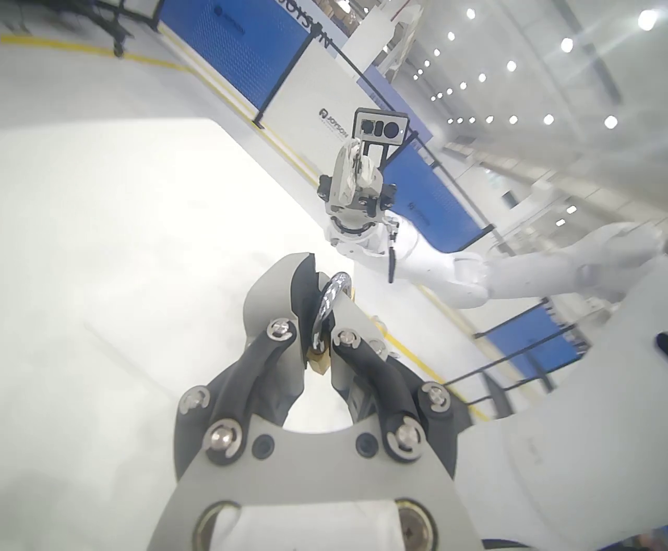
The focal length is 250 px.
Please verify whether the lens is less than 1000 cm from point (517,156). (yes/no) Yes.
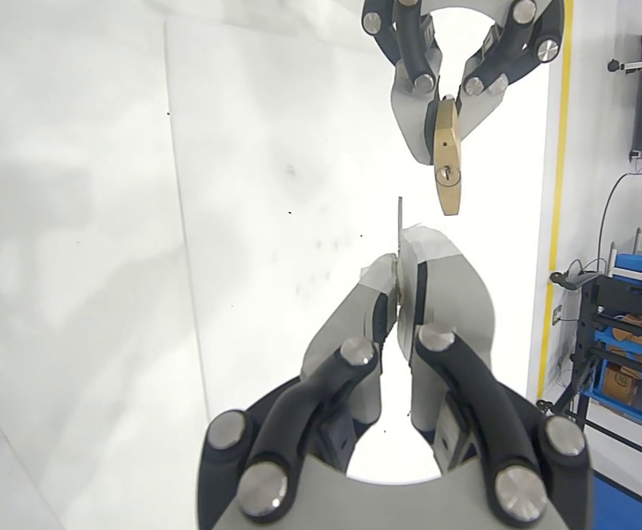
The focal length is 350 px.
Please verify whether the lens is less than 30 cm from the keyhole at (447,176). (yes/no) Yes.
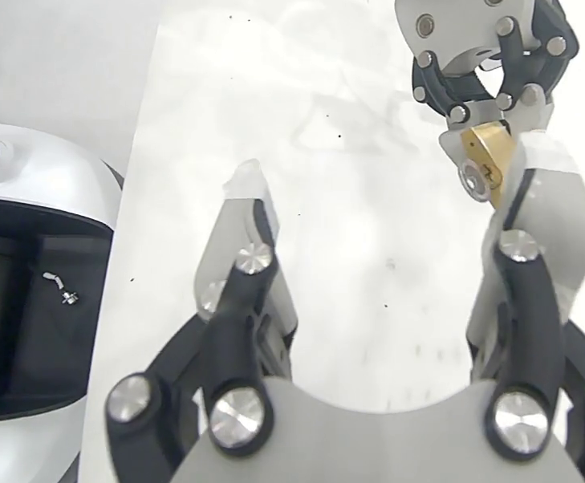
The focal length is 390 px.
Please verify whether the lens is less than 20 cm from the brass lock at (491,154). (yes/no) Yes.
